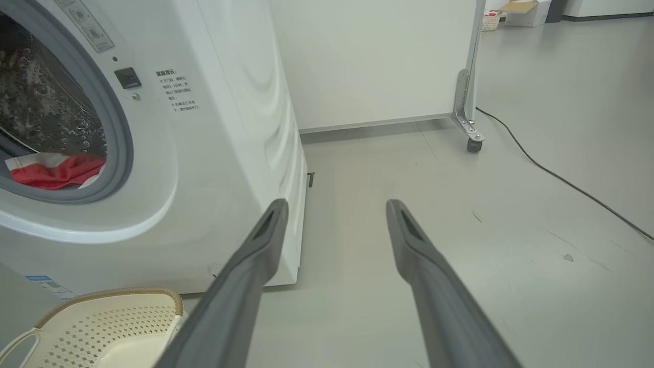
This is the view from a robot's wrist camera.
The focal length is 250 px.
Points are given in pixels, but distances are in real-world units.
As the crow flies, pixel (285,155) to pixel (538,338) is 642 mm.
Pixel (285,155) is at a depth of 608 mm.
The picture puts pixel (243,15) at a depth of 418 mm.
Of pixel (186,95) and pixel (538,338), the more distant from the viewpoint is pixel (538,338).
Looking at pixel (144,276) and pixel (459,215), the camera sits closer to pixel (144,276).
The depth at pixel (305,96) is 933 mm.
